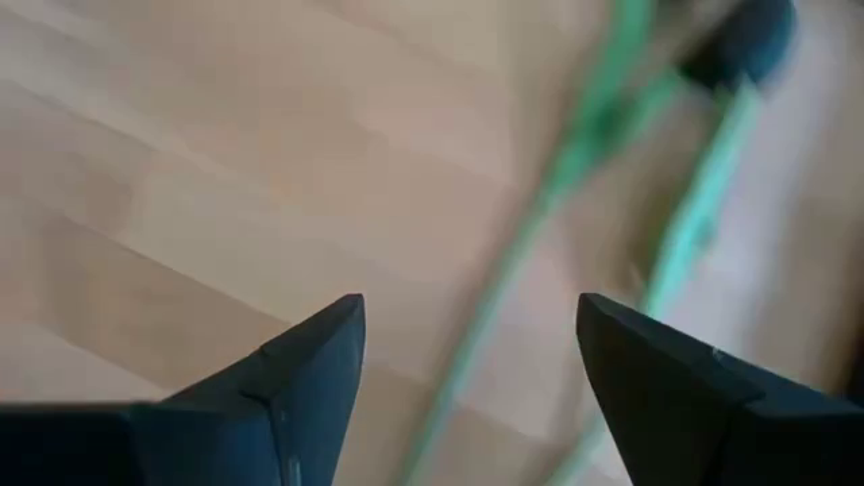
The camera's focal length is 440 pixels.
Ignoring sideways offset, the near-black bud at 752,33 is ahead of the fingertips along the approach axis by 11.3cm.
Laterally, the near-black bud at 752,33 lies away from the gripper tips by 13.0cm to the right.
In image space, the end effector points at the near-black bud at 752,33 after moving up.
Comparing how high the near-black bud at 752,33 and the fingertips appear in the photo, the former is higher.
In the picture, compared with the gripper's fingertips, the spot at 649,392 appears lower.
